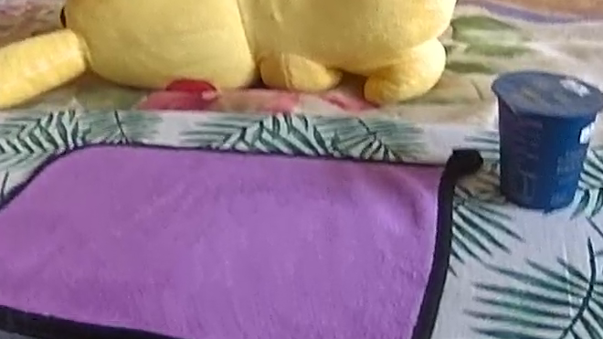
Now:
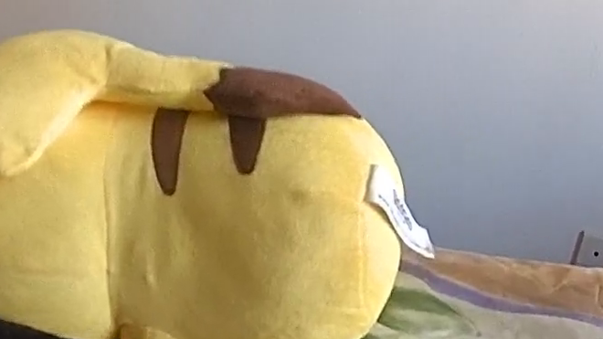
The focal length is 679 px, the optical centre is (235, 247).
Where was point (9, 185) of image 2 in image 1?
out of view
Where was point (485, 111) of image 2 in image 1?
out of view
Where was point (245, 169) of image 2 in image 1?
out of view
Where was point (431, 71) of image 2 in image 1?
out of view
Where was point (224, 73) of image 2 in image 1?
out of view
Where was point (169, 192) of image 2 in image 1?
out of view
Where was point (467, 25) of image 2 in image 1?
out of view
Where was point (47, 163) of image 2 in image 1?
out of view
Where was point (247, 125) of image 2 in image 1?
out of view
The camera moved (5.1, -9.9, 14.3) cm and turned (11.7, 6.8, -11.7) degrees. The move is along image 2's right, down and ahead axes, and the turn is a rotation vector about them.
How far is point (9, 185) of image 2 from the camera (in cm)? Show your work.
Same point in image 1: out of view, so can't triangulate
Estimated depth ≈ 45.3 cm
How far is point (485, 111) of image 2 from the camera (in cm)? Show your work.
Same point in image 1: out of view, so can't triangulate
Estimated depth ≈ 129.4 cm
